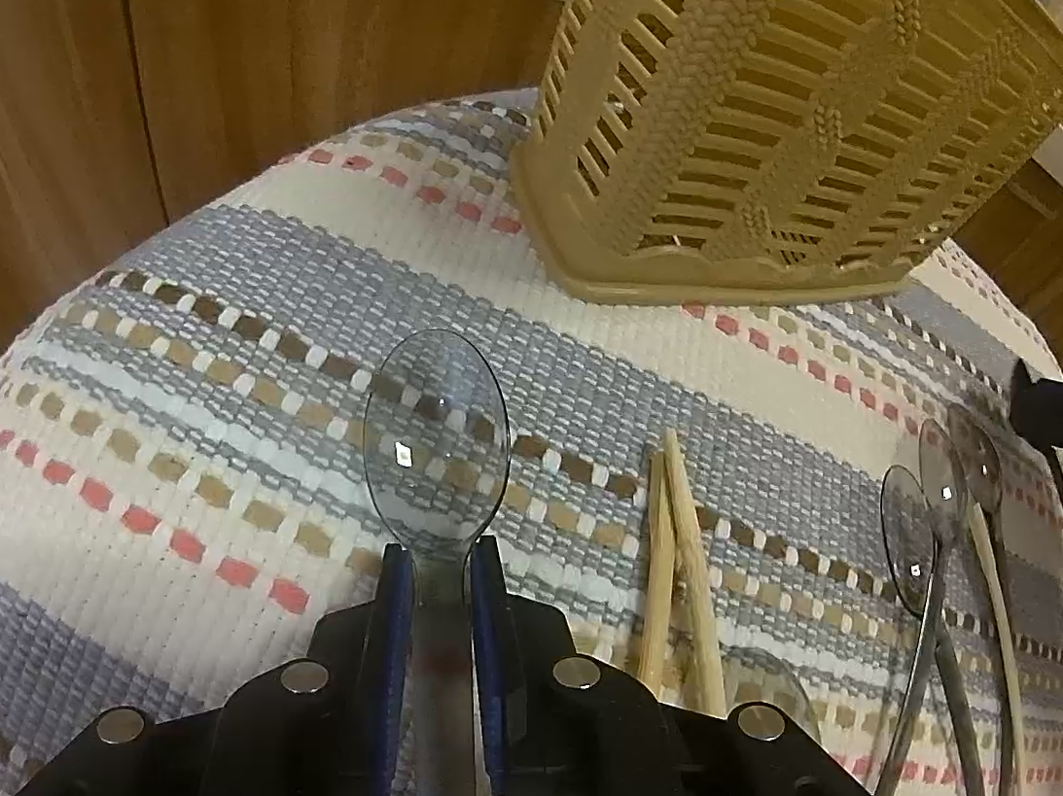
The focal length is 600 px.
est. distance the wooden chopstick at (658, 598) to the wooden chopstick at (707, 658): 0.8 inches
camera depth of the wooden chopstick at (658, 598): 5.2 inches
